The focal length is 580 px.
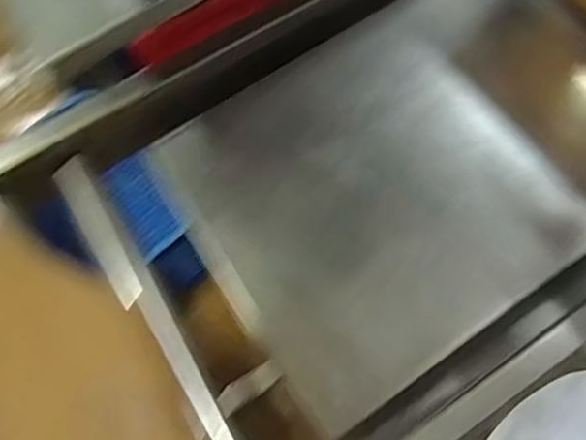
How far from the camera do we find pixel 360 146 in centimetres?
70.5

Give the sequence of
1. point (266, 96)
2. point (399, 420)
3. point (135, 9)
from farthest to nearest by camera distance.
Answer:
1. point (266, 96)
2. point (399, 420)
3. point (135, 9)

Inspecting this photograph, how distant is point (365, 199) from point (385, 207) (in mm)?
26

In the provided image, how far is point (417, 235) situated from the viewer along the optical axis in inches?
26.15

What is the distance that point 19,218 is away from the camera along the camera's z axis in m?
0.721

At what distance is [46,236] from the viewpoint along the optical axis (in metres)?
0.742

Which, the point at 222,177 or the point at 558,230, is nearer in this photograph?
the point at 558,230

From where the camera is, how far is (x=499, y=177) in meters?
0.653

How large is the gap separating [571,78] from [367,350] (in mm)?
452

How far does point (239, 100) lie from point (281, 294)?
0.253 m

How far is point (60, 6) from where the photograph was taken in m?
0.586

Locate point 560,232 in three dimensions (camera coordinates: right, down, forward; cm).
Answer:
(29.1, 1.4, 59.9)

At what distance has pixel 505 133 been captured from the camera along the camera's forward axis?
2.203 ft

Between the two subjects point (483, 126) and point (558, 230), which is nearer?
point (558, 230)

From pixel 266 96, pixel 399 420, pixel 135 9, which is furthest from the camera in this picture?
pixel 266 96

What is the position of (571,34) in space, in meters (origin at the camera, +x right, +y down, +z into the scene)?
(0.370, -0.247, 0.722)

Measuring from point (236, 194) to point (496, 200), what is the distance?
30.7 cm

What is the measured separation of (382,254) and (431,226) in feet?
0.218

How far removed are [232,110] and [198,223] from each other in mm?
149

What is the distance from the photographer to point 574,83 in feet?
2.391

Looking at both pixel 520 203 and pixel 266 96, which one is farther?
pixel 266 96

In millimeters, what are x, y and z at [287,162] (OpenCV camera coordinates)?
(-5, -70, 717)

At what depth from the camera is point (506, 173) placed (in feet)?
2.136
